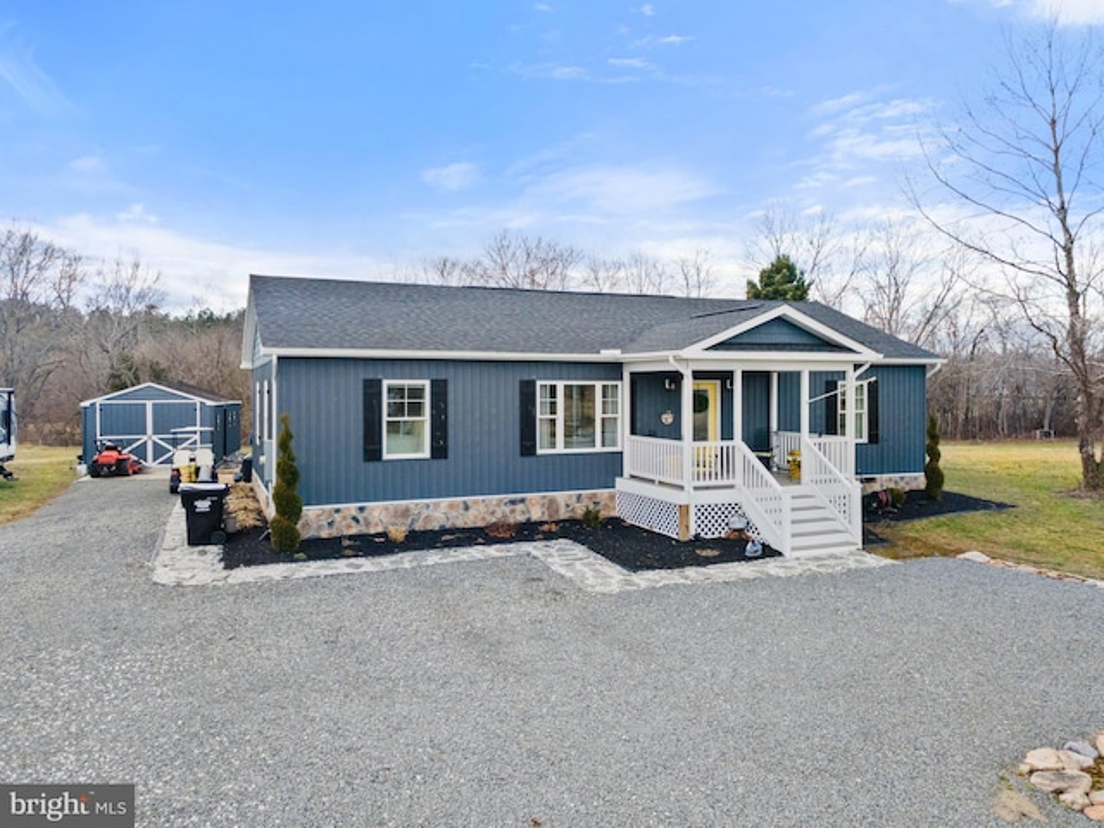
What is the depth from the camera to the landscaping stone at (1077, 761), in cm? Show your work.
Edge pixels: (1059, 759), (1093, 759)
True span across the view ≈ 21.5 cm
Span in the image = 1093 - 1059 = 34 px
Focal length ≈ 680 px
Depth = focal length · true span / span in the image = 680 · 21.5 / 34 = 430.0 cm
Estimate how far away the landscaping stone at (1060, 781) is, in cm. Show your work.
Edge pixels: (1030, 781), (1091, 781)
True span across the view ≈ 36.7 cm
Span in the image = 1091 - 1030 = 61 px
Depth = focal length · true span / span in the image = 680 · 36.7 / 61 = 409.1 cm
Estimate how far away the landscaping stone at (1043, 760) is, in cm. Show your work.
Edge pixels: (1021, 765), (1064, 764)
True span across the view ≈ 27.0 cm
Span in the image = √((1064 - 1021)² + (765 - 764)²) = 43 px
Depth = focal length · true span / span in the image = 680 · 27.0 / 43 = 427.0 cm
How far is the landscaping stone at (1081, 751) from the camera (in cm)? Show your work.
Edge pixels: (1064, 745), (1100, 755)
True span across the view ≈ 24.4 cm
Span in the image = √((1100 - 1064)² + (755 - 745)²) = 37 px
Depth = focal length · true span / span in the image = 680 · 24.4 / 37 = 448.4 cm
